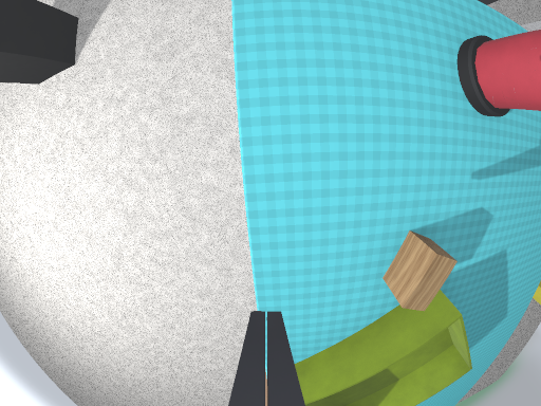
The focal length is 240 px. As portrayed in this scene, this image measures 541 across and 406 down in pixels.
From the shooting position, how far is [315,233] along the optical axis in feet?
0.71

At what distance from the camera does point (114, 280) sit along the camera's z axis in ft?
4.38

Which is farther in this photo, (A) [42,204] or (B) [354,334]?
(A) [42,204]

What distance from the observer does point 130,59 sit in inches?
36.66

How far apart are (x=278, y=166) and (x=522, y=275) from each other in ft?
1.61

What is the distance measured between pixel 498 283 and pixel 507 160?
0.21 m

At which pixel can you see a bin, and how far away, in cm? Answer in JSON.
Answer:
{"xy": [386, 351], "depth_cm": 20.8}

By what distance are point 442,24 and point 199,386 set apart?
2.60 m

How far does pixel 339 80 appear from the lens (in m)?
0.17

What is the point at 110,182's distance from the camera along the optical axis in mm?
1130

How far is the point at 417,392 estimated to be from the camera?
0.26m

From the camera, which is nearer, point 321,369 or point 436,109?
point 436,109

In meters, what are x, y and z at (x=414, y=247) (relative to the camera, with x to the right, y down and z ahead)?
(0.139, 0.043, 0.200)

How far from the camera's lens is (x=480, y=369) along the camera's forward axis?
351mm

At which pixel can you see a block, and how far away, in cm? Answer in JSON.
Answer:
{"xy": [418, 272], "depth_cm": 18.2}

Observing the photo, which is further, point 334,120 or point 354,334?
point 354,334

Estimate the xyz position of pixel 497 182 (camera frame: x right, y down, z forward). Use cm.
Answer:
(27.7, -2.5, 19.9)

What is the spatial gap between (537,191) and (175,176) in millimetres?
1280

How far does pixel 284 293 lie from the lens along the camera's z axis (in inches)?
9.32
